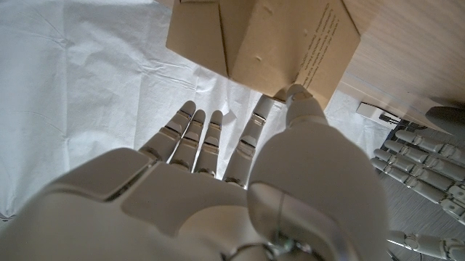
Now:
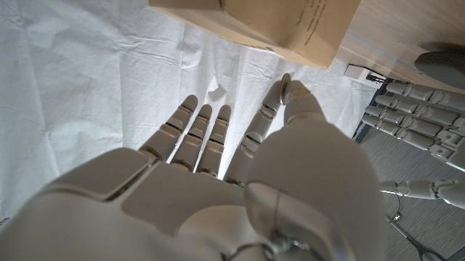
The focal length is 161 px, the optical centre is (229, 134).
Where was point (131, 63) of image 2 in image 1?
[151, 84]
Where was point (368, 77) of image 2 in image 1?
[381, 117]
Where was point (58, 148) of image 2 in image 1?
[73, 154]
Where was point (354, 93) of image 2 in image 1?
[366, 130]
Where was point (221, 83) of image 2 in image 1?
[232, 109]
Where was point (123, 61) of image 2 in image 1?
[144, 82]
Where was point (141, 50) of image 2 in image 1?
[161, 73]
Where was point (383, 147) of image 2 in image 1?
[400, 189]
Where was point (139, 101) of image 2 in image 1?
[153, 118]
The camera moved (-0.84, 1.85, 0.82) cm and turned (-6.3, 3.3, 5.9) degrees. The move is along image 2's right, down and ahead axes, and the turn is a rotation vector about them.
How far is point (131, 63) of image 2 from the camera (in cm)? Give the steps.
Same point in image 1: (151, 84)
Lens distortion: small, but non-square pixels can throw off triangulation
Estimated depth ≈ 49.8 cm
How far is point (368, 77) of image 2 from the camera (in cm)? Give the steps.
Same point in image 1: (381, 117)
Lens distortion: small, but non-square pixels can throw off triangulation
Estimated depth ≈ 63.2 cm
